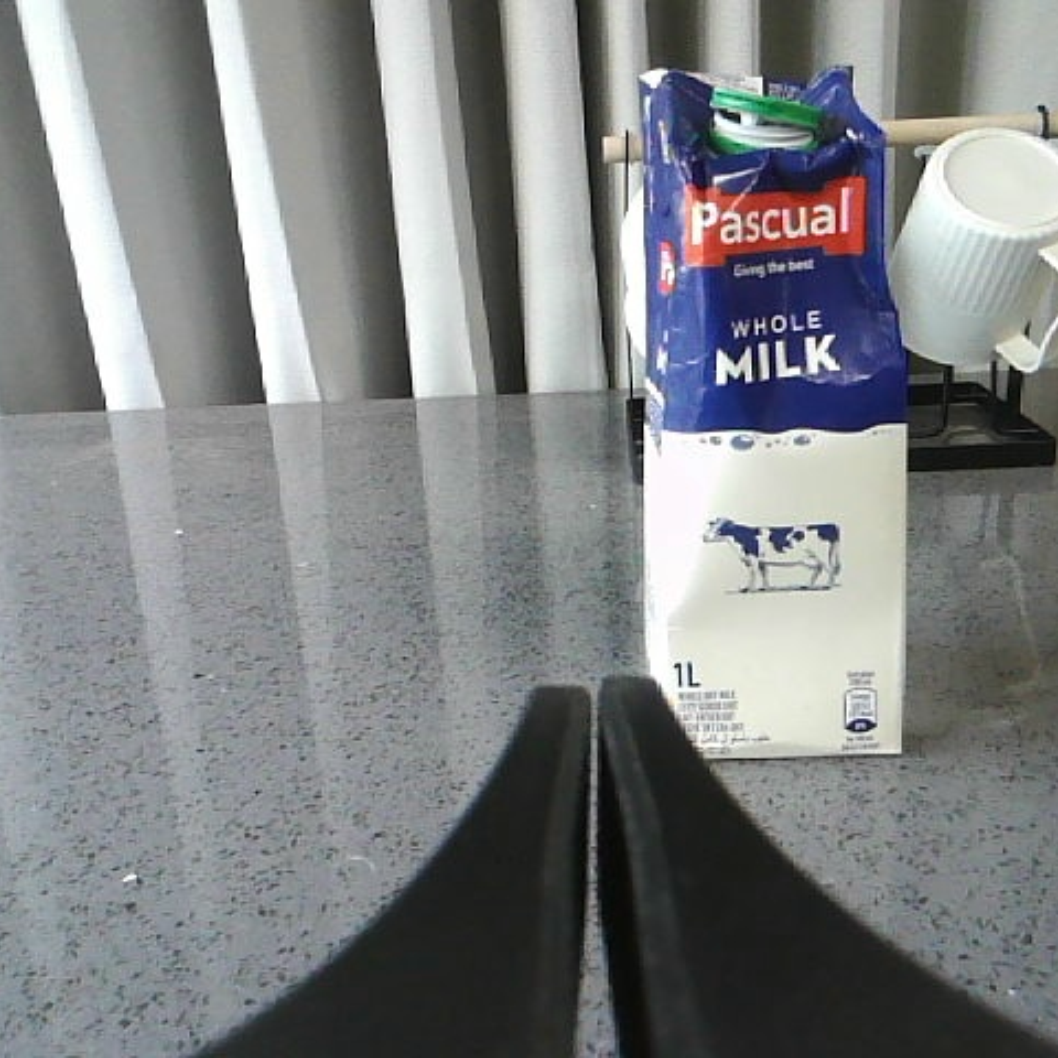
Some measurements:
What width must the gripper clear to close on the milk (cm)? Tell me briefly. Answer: The milk: about 7.1 cm.
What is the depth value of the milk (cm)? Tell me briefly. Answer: It's roughly 28.9 cm from the lens.
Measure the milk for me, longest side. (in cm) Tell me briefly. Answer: 19.1 cm or so.
